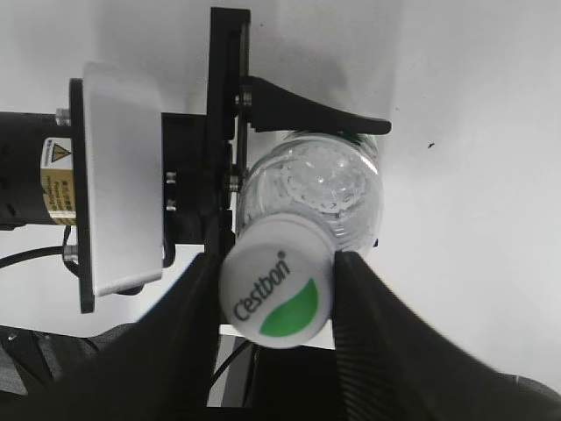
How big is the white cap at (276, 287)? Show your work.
True span: about 3.4 cm
Edge pixels: (274, 347), (279, 214)
Apparent span = sqrt((279 - 274)^2 + (347 - 214)^2) = 133 px
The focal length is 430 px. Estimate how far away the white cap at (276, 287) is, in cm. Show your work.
Distance from the camera = focal length * true span / apparent span = 430 * 3.4 / 133 = 11.0 cm
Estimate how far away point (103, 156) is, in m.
0.124
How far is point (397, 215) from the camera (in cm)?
28.3
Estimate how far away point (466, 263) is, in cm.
28.4
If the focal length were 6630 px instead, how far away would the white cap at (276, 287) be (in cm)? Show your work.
Distance from the camera = focal length * true span / apparent span = 6630 * 3.4 / 133 = 169.5 cm
